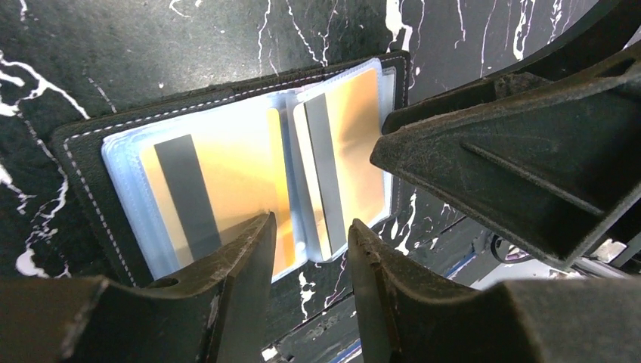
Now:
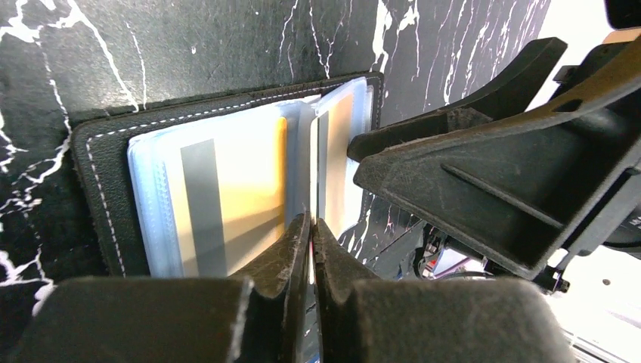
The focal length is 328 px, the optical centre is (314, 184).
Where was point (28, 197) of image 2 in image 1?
[46, 229]
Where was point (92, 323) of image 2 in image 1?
on the gripper
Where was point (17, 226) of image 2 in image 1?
[43, 250]
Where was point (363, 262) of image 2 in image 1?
[415, 245]
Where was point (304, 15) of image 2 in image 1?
[282, 17]
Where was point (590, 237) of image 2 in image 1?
out of view
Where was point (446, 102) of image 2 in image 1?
[519, 59]
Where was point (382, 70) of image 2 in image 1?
[405, 47]
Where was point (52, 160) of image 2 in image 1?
[57, 200]
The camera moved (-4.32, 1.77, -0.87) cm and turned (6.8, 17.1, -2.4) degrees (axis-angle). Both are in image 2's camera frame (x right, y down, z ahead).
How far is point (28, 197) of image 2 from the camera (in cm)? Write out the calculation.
In image 1: (46, 229)
Lens distortion: small
Corrected for the turn = (46, 229) rotated by (-6.8, -17.1, 2.4) degrees = (-196, 278)
Shift in x = -196 - 28 = -224 px
Pixels from centre = -196 - 314 = -510 px
Depth = (focal length · move right - pixels from centre · move ahead) / shift = (328 · (-4.32) - (-510) · (-0.87)) / (-224) = (-1416.96 - 443.7) / (-224) = -1860.66 / (-224) = 8.3 cm
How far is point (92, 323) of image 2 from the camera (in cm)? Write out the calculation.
In image 1: it moves with the camera, so can't triangulate
Depth ≈ 3.1 cm
